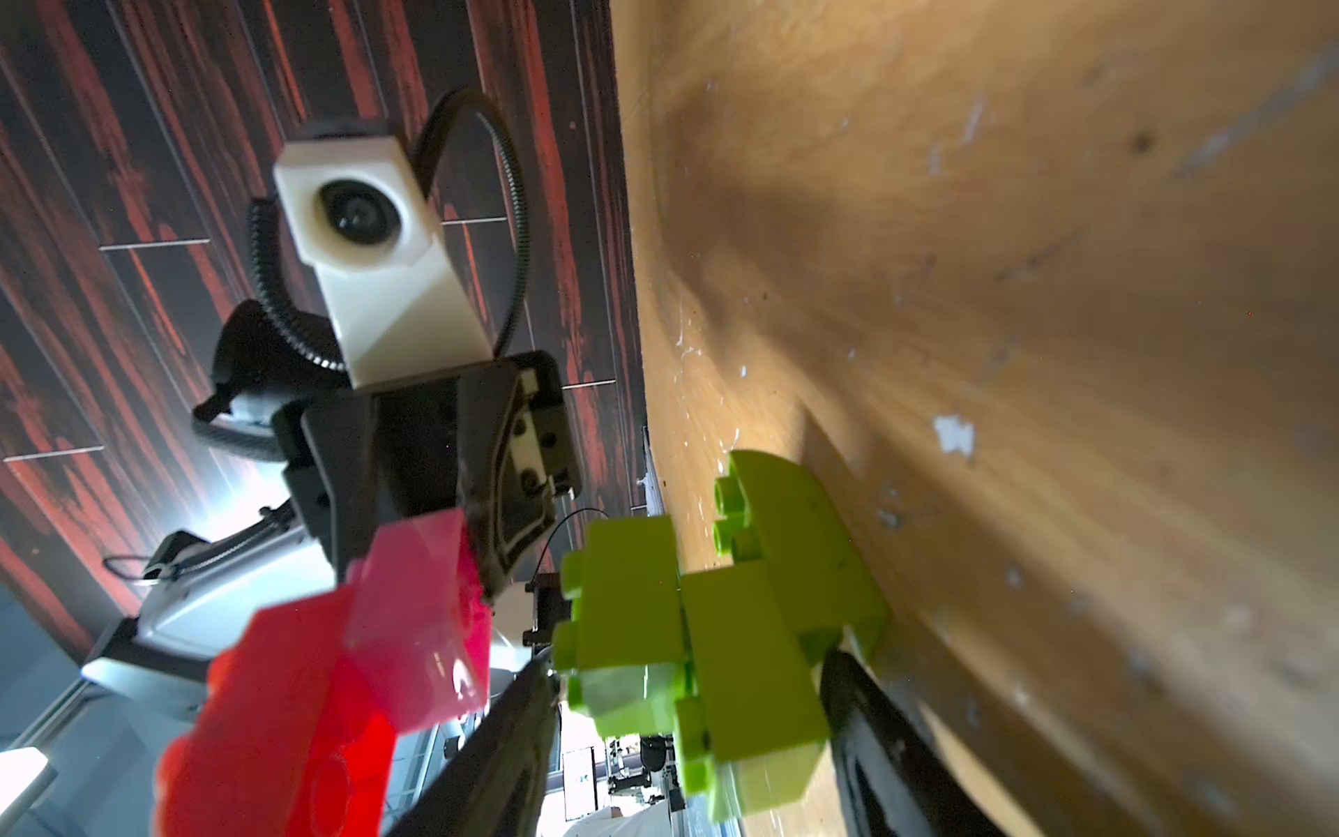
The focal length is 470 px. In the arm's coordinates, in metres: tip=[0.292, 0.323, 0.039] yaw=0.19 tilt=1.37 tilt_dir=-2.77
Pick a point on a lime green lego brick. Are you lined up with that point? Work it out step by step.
Lime green lego brick: pixel (792, 533)
Going straight down, the gripper lands at: (677, 681)
Gap right in the picture ≈ -0.014 m (as if seen from straight overhead; perspective puts the point's pixel right of the landing spot)
Gap up in the picture ≈ 0.020 m
Picture right, in the arm's axes = (cos(yaw), sin(yaw)) = (cos(0.19), sin(0.19)) = (0.982, 0.189)
Picture up, in the arm's axes = (-sin(yaw), cos(yaw)) = (-0.189, 0.982)
Move = gap right * picture right + gap up * picture up = -0.014 * (0.982, 0.189) + 0.020 * (-0.189, 0.982) = (-0.018, 0.017) m
New position = tip + move = (0.292, 0.323) + (-0.018, 0.017) = (0.274, 0.340) m
Length of the move = sqrt((-0.018)^2 + 0.017^2) = 0.025 m
Lined up (within 0.02 m)? 0.025 >= 0.02, so no
